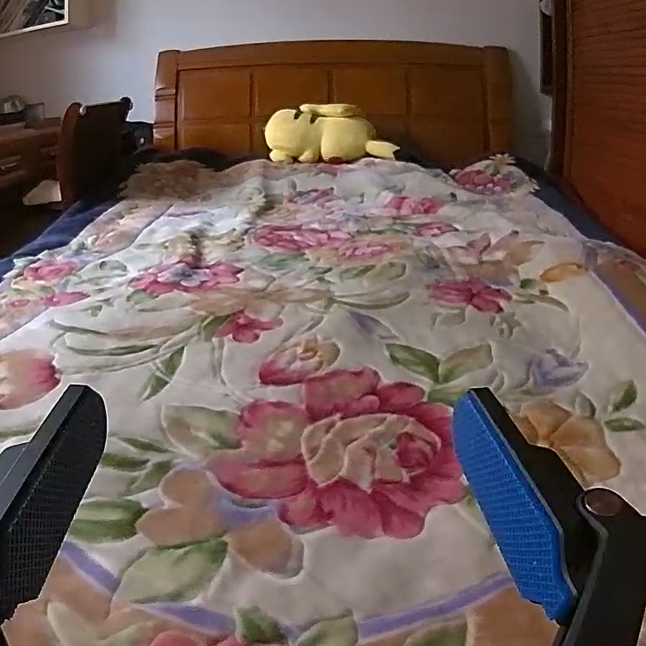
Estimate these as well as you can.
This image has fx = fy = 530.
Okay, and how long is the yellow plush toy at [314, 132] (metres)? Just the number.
0.387
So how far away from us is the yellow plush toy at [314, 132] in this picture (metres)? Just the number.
1.798
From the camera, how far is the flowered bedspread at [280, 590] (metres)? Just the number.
0.348
